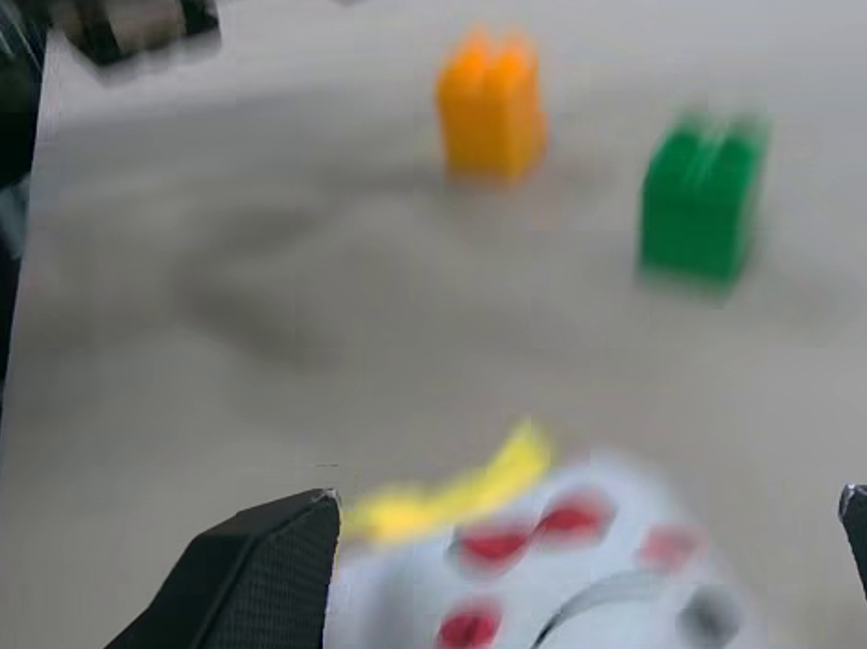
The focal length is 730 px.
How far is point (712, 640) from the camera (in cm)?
11.6
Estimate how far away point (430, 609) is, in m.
0.123
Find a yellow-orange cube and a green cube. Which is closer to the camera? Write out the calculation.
Yellow-orange cube: at (487, 87), depth ≈ 26.0 cm
Green cube: at (701, 187), depth ≈ 21.1 cm
Comparison: 21.1 < 26.0
Closer: green cube
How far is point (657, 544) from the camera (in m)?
0.132
